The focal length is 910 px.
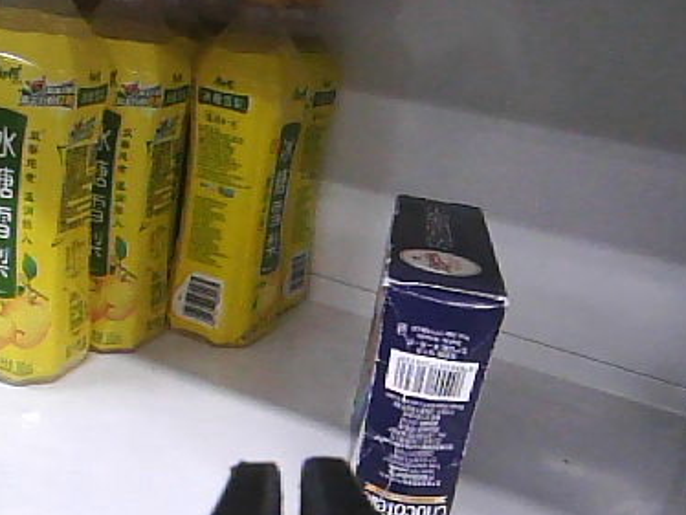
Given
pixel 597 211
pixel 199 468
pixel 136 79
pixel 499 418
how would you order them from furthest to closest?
pixel 597 211, pixel 499 418, pixel 136 79, pixel 199 468

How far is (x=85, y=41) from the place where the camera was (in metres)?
0.42

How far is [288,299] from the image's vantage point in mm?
596

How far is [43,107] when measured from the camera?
40.4cm

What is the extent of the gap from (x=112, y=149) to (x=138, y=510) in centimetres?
19.1

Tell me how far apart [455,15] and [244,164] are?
0.17 m

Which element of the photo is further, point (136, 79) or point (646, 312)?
point (646, 312)

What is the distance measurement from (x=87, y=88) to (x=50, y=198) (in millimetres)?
54

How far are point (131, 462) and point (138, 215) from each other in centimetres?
14.3

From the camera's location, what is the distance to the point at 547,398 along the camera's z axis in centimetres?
55.1

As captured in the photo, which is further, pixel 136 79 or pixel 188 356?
pixel 188 356

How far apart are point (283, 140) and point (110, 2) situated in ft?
0.39

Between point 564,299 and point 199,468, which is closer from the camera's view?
point 199,468

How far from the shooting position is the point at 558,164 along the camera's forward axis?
0.56 metres

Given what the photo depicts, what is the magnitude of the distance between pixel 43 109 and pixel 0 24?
0.04 metres

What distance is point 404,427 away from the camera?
32.1 centimetres

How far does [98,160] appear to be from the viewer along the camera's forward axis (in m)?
0.46

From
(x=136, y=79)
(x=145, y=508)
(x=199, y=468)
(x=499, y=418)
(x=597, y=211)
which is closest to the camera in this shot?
(x=145, y=508)

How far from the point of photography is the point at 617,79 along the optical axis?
53.8 centimetres

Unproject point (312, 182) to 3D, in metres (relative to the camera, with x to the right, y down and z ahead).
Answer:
(-0.020, -0.048, 0.588)

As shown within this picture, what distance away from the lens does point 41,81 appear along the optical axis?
0.40 metres

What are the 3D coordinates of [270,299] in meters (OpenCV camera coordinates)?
(-0.045, 0.027, 0.559)

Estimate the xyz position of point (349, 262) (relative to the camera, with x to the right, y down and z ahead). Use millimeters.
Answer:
(4, 4, 625)
